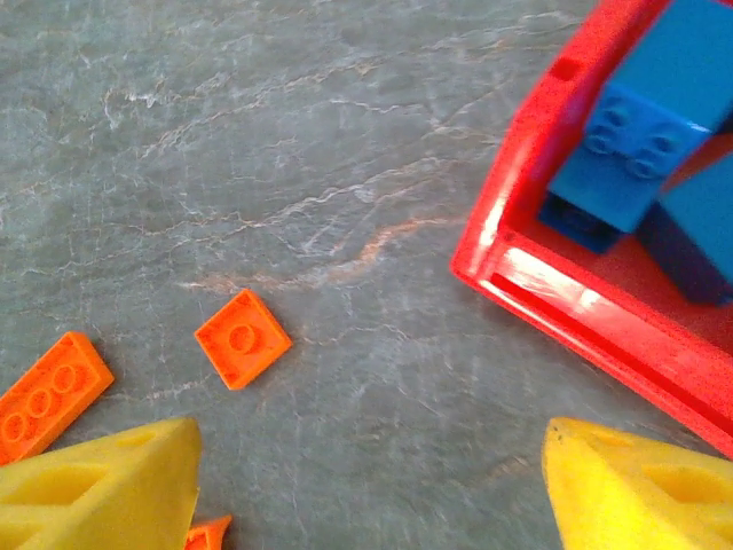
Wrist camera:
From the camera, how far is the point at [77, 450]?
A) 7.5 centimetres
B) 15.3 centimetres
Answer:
A
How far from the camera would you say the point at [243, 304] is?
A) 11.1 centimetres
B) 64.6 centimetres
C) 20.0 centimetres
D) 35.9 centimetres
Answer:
C
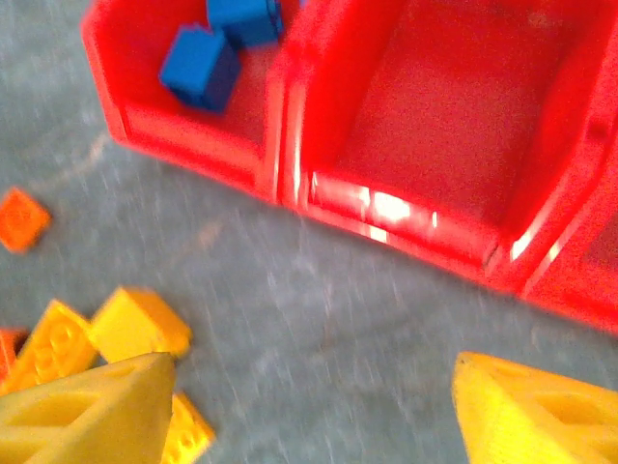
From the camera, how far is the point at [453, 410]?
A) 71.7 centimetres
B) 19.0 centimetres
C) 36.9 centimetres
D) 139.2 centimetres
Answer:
B
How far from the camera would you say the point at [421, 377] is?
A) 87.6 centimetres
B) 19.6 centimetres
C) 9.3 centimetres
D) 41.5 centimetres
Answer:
B
